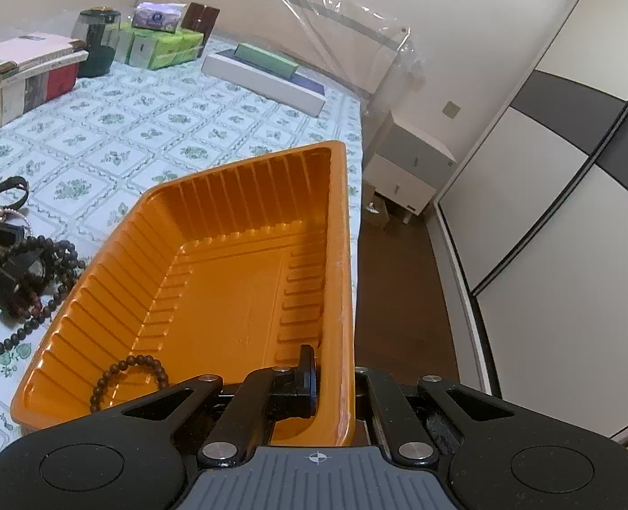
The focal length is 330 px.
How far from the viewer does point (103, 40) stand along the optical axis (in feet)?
1.70

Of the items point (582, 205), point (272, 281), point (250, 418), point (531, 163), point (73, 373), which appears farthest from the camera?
point (531, 163)

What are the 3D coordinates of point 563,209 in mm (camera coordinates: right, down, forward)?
(934, -185, 991)

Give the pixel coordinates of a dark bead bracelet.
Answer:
[127,380]

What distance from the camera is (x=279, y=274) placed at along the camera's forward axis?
0.24m

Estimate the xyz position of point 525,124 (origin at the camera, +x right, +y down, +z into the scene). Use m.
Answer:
(1.066, -0.681, 1.355)

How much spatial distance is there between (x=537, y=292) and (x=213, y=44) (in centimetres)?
154.0

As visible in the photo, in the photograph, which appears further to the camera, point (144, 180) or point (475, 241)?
point (475, 241)

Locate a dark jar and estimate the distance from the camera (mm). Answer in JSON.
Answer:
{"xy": [96, 36], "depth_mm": 489}

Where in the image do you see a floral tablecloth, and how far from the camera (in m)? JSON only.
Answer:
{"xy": [148, 130], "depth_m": 0.470}

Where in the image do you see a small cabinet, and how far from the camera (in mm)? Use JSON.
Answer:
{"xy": [407, 171], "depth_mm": 1648}

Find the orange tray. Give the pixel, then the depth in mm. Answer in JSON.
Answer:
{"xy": [228, 278], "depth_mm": 253}

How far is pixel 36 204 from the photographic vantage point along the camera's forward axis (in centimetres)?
26.9

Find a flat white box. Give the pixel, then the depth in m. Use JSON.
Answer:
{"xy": [264, 78], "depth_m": 0.792}

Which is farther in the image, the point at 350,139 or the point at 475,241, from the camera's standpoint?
the point at 475,241

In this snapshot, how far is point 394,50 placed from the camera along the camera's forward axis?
1502mm

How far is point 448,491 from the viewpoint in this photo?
0.04 m

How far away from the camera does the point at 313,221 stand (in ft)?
0.94

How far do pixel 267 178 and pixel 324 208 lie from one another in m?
0.06

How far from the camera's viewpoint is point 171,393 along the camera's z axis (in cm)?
7.4

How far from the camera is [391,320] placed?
1247 millimetres

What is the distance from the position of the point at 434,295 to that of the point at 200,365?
4.781ft

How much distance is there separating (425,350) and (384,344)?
194mm
